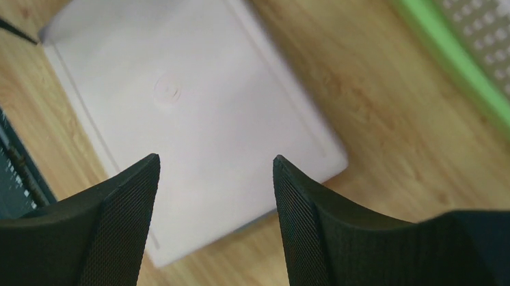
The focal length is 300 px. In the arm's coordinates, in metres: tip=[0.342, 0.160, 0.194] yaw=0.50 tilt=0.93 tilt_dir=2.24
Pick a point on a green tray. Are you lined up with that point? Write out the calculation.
Green tray: at (422, 15)
Going straight down, the gripper lands at: (246, 152)
Offset right in the picture ~ 0.130 m
Offset up in the picture ~ 0.101 m
Picture right, in the arm's axes = (cos(yaw), sin(yaw)) = (cos(0.50), sin(0.50)) = (0.878, 0.479)
Picture up, in the arm's axes = (-sin(yaw), cos(yaw)) = (-0.479, 0.878)
Move = offset right * picture right + offset up * picture up = 0.130 * (0.878, 0.479) + 0.101 * (-0.479, 0.878) = (0.066, 0.151) m
Target = tip + move = (0.342, 0.160) + (0.066, 0.151) = (0.408, 0.311) m
Distance to move = sqrt(0.066**2 + 0.151**2) = 0.165 m
Lined up (within 0.02 m)? 0.165 >= 0.02, so no
